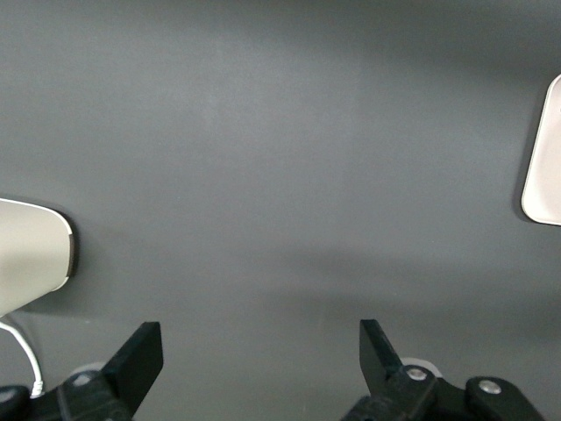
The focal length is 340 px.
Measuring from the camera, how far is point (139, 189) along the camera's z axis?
0.521 metres

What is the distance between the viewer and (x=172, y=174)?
1.692 ft

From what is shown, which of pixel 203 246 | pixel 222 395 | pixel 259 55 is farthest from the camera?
pixel 222 395

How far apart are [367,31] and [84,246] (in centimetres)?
53.9

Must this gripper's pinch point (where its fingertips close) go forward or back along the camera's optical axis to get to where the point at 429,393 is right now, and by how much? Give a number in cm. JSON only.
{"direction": "back", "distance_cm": 6.7}

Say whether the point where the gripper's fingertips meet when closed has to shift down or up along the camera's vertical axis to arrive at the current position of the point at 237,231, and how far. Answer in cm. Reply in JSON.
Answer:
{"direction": "up", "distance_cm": 3.5}

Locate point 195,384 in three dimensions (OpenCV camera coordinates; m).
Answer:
(-0.148, 0.286, 0.567)

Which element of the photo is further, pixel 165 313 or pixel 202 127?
pixel 165 313

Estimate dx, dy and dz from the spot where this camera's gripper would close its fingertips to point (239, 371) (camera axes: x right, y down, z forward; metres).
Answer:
(-0.062, 0.198, 0.396)

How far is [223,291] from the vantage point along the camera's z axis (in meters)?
0.541

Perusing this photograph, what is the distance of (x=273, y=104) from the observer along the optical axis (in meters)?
0.495

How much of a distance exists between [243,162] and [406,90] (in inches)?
10.16

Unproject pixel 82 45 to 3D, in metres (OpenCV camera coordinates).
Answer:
(-0.293, -0.247, 0.492)

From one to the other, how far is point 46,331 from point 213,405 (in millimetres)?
305

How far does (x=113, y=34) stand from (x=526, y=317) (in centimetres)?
75.8

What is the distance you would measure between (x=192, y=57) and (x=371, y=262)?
40.5cm

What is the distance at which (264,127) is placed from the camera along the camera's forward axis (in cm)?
50.1

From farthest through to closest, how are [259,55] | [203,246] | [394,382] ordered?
[203,246], [259,55], [394,382]

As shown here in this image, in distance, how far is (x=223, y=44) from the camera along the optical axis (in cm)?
48.5

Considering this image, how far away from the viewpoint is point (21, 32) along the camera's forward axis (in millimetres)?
492

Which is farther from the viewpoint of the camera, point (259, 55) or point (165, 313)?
point (165, 313)

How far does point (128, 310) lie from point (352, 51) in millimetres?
529

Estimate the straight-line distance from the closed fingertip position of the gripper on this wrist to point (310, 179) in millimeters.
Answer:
367

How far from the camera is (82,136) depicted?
1.678 feet

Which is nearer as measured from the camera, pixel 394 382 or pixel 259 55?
pixel 394 382

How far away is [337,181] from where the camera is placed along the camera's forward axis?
50.8cm

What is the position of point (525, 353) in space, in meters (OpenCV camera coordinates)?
(0.387, 0.222, 0.538)
